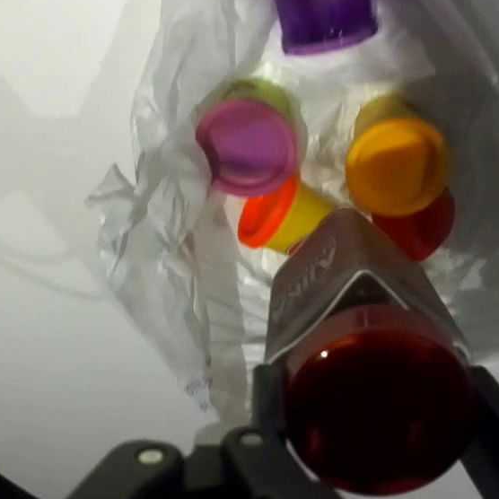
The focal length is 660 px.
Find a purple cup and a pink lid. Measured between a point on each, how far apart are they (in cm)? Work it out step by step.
Purple cup: at (326, 14), depth ≈ 29.5 cm
Pink lid: at (246, 138), depth ≈ 32.0 cm
Offset across the image ≈ 6.0 cm
Depth offset = 32.0 − 29.5 = 2.5 cm
Total distance = √(offset across the image² + depth offset²) = √(6.0² + 2.5²) = 6.5 cm
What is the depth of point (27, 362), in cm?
51.2
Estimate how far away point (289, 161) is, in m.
0.324
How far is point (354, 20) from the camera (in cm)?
29.4
